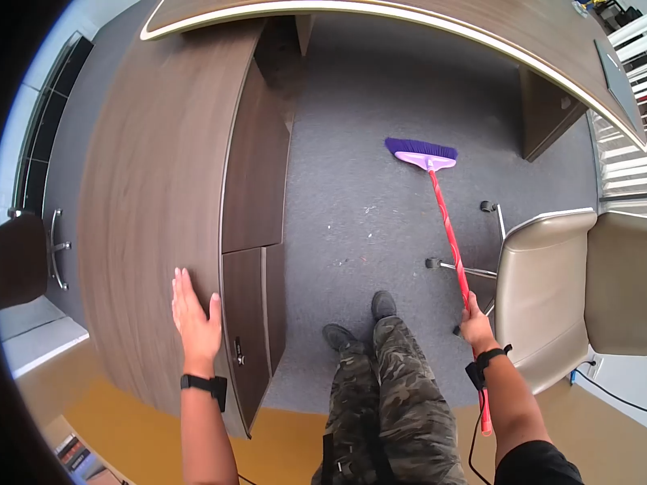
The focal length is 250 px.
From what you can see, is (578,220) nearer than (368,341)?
Yes

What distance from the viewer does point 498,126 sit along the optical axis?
39.80 inches

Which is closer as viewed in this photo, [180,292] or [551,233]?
[180,292]

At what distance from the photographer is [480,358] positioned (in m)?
0.39

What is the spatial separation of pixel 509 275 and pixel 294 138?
992 mm

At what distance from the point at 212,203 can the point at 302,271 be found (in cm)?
65.4

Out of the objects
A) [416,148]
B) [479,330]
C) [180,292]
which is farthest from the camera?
[416,148]

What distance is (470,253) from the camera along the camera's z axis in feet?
3.35

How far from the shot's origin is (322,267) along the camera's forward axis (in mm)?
1059

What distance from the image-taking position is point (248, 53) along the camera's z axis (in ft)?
1.38

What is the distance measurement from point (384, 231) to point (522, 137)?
103.4cm

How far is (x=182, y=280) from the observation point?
0.41 metres

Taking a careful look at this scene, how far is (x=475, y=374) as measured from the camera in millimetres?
397

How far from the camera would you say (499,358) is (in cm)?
34.6

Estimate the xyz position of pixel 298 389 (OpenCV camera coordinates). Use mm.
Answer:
(-152, 723, 1084)

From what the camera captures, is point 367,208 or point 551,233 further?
point 367,208

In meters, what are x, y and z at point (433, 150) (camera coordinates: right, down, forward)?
(0.479, -0.418, 0.978)

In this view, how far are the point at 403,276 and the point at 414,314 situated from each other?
19.8 cm

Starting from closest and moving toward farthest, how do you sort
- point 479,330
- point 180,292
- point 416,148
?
point 180,292, point 479,330, point 416,148

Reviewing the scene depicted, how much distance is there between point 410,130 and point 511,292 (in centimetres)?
83.6

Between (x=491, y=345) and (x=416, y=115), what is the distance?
3.540 ft

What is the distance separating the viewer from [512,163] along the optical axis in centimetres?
99.1

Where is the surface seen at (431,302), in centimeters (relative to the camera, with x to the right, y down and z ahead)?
(49.6, 28.5, 105.9)
